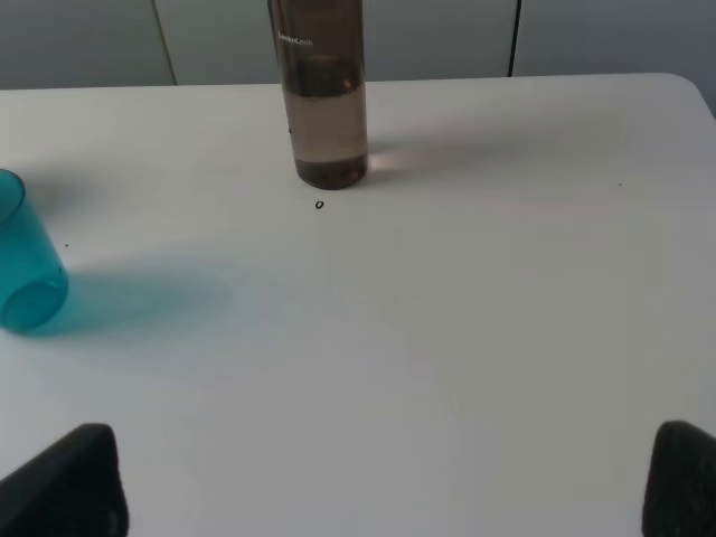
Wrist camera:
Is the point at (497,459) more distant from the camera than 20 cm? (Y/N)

Y.

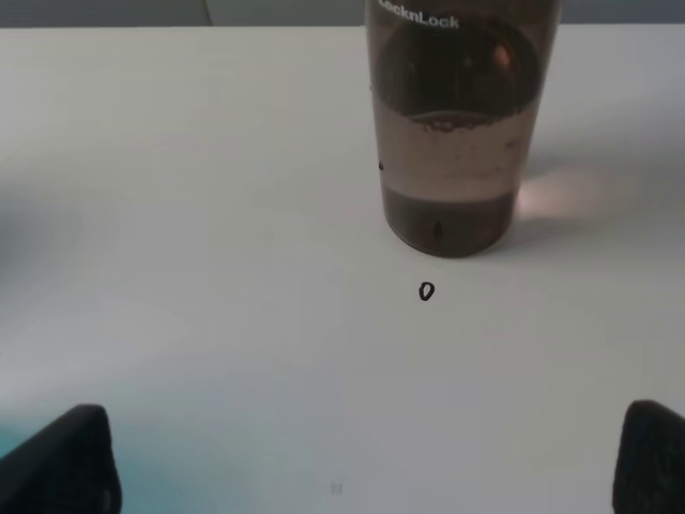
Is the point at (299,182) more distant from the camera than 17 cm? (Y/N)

Y.

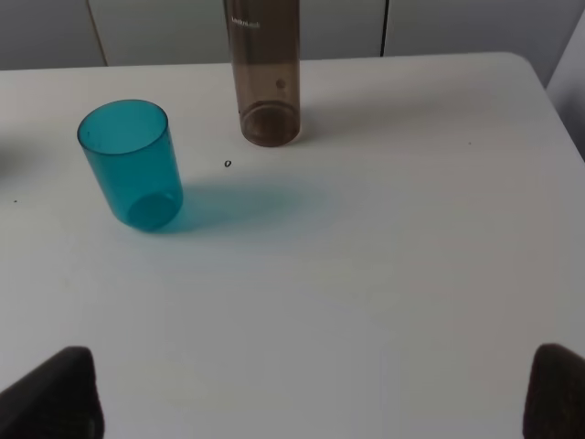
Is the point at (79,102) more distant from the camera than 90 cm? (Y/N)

N.

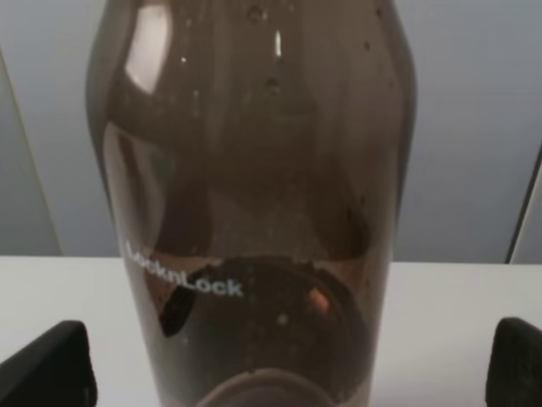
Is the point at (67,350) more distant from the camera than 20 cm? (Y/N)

N.

